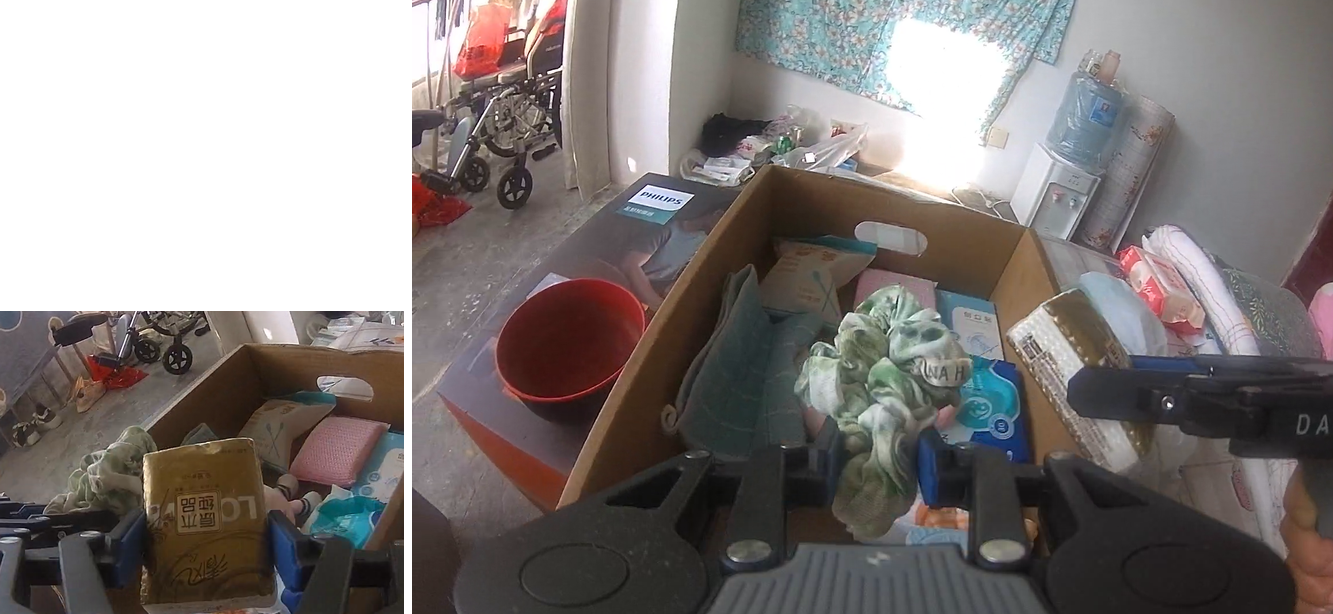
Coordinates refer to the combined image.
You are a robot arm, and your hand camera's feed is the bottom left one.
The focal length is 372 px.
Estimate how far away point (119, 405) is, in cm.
201.3
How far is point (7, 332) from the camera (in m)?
2.034
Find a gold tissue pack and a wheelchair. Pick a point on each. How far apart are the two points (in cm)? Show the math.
Gold tissue pack: at (207, 519), depth ~ 11.8 cm
Wheelchair: at (149, 312), depth ~ 182.5 cm
Offset across the image ~ 69.6 cm
Depth offset = 182.5 - 11.8 = 170.7 cm
Total distance = sqrt(offset across the image**2 + depth offset**2) = sqrt(69.6**2 + 170.7**2) = 184.3 cm
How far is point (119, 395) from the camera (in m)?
2.123
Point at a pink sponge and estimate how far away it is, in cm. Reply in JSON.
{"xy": [338, 446], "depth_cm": 39.9}
